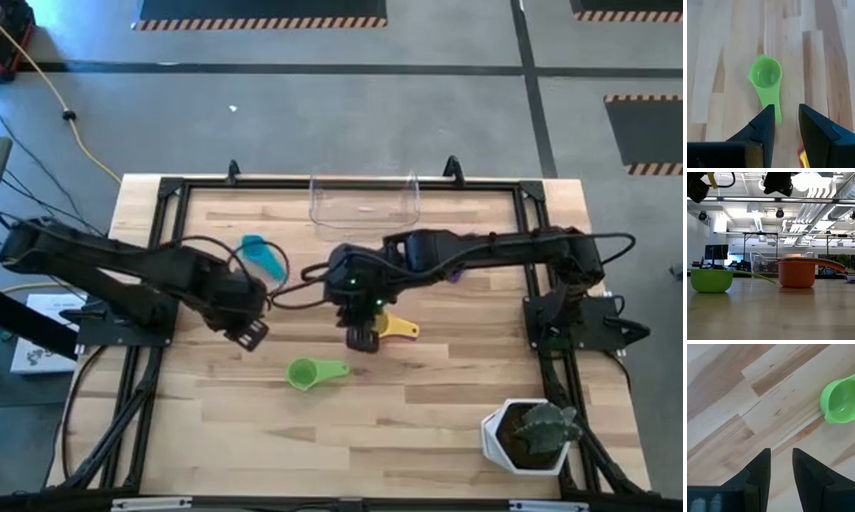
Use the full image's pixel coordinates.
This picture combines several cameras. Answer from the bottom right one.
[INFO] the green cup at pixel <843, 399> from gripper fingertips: 19 centimeters
